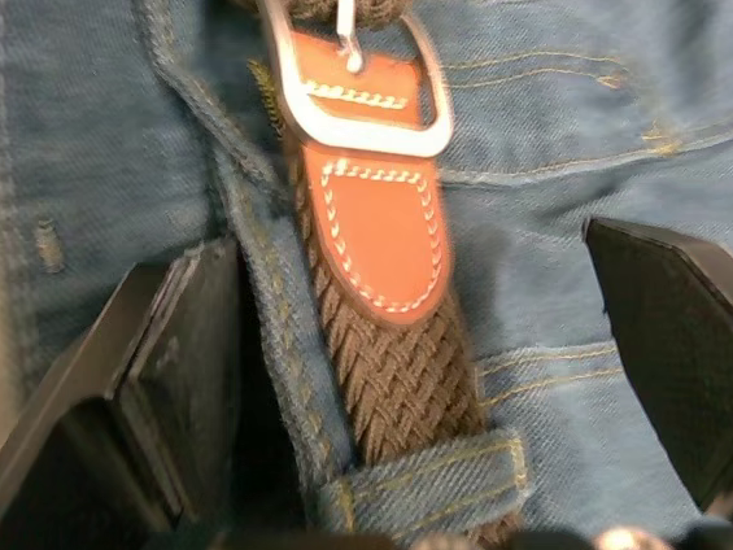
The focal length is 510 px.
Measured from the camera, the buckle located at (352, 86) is 10 centimetres away.
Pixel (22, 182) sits 9 centimetres from the camera.
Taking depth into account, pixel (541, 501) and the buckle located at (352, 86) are 10 centimetres apart.
